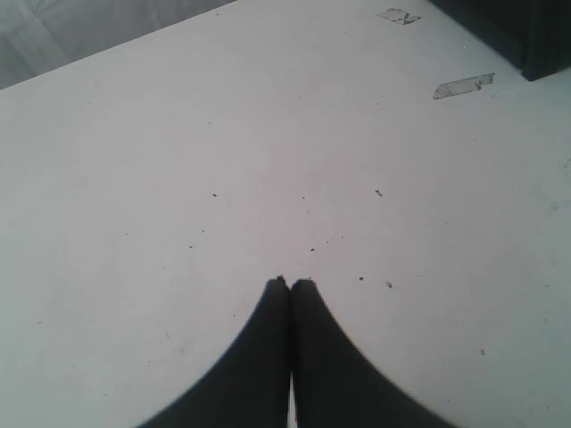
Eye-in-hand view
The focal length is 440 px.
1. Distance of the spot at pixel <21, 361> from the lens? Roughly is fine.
11 in
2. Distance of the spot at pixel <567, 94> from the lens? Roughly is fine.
13 in
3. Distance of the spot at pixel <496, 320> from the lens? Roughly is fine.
9 in
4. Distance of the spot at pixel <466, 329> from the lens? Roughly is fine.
9 in
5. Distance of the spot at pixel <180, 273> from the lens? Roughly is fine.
12 in
